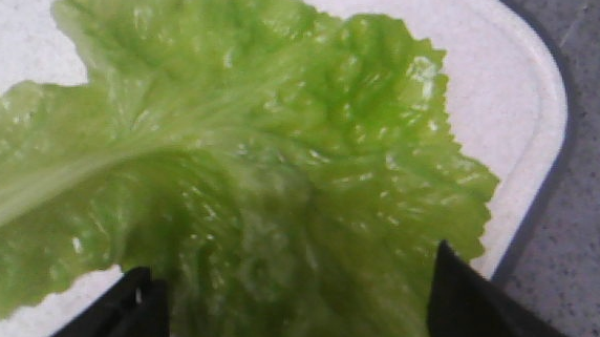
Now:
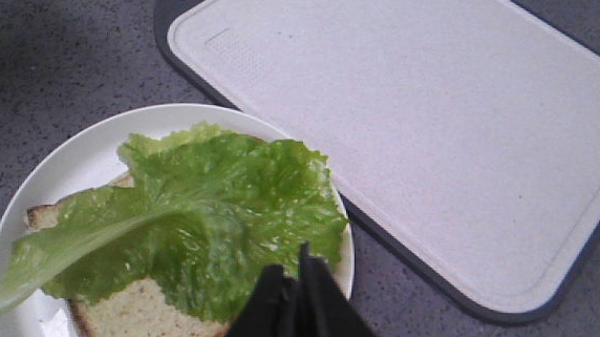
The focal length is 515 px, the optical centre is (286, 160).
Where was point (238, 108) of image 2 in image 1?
out of view
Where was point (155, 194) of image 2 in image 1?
moved
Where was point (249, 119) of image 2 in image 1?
out of view
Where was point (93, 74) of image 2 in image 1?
out of view
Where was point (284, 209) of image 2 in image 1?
moved
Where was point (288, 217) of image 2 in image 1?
moved
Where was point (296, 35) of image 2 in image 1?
out of view
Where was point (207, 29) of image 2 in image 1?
out of view
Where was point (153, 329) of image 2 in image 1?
out of view
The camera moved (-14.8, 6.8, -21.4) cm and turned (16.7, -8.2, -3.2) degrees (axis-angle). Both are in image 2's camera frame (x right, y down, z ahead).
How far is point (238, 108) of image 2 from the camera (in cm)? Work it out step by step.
Match in image 1: out of view, so can't triangulate
Depth ≈ 33.7 cm
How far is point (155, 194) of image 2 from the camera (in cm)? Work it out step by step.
Match in image 1: it moved, so can't triangulate
Depth ≈ 26.1 cm
